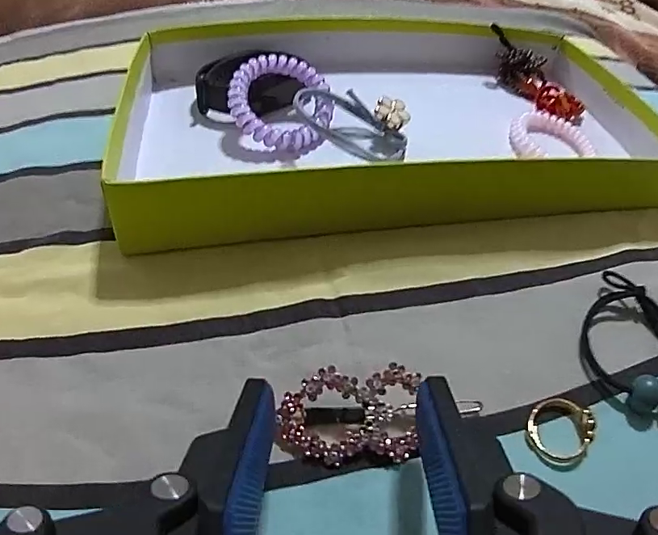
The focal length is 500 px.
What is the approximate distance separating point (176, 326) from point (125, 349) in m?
0.019

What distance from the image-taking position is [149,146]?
0.727 ft

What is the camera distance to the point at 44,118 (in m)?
0.239

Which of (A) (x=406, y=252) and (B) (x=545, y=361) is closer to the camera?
(B) (x=545, y=361)

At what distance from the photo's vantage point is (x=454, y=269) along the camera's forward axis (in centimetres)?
18.1

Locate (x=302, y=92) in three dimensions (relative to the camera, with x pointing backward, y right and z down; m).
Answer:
(-0.227, -0.013, -0.083)

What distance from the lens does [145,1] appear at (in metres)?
0.525

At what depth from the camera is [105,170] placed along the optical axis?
0.156 meters

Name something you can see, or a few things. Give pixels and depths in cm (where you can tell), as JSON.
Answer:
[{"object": "pink rhinestone hair clip", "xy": [350, 424], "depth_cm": 13.5}, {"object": "gold ring", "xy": [560, 428]}, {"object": "purple coil tie", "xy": [275, 109]}, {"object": "pink coil tie", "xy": [554, 129]}, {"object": "lime green tray", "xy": [399, 198], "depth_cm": 17.9}]

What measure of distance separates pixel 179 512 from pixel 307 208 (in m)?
0.120

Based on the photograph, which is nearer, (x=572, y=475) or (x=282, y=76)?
(x=572, y=475)

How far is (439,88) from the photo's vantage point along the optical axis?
0.910 ft

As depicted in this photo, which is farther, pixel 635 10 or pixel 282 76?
pixel 635 10

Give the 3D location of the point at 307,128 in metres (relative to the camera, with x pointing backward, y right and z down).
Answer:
(-0.223, -0.010, -0.064)

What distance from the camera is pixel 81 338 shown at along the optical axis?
0.491ft

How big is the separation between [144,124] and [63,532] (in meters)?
0.211

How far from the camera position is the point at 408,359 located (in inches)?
6.06

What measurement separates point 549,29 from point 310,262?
0.366m
